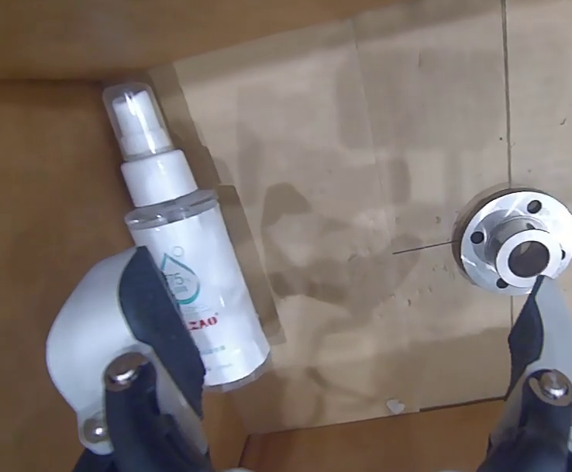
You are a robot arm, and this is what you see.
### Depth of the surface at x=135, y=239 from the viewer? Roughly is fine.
~17 centimetres.

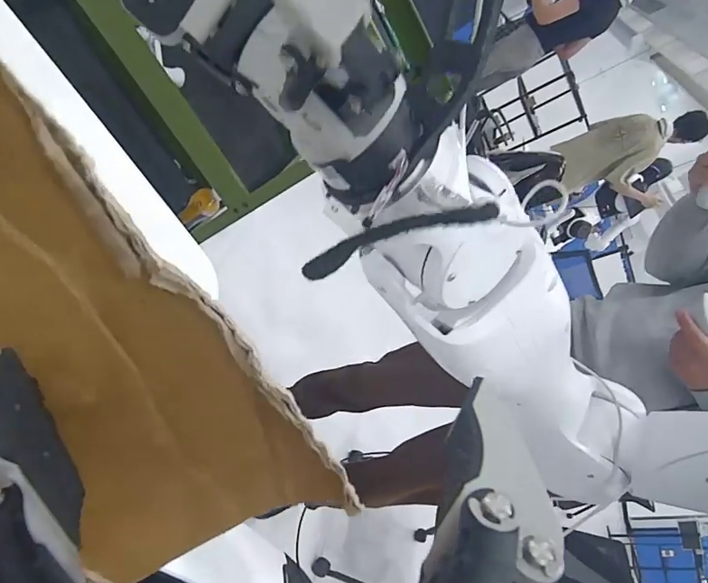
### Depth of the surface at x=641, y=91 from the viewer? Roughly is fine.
~466 centimetres.

